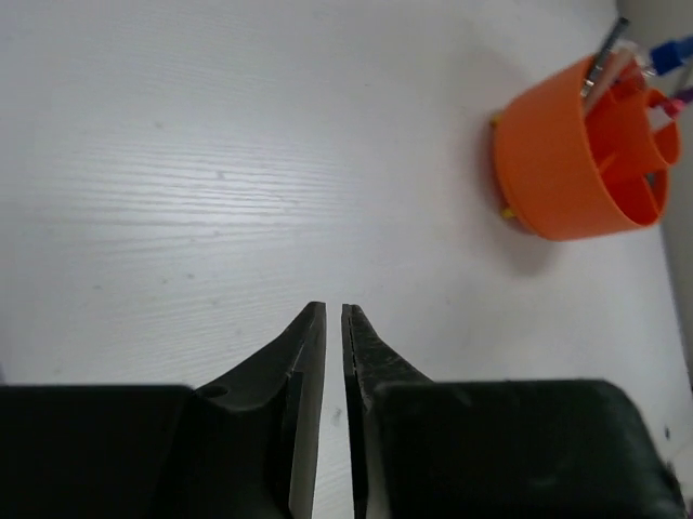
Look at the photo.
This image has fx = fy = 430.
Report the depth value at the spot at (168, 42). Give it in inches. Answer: 9.4 in
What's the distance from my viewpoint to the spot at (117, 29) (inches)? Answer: 8.9 in
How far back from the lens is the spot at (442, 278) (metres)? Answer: 0.336 m
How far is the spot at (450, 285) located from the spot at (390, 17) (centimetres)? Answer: 22.5 cm
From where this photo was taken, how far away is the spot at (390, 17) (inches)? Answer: 13.6 in
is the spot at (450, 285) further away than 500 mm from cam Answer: No
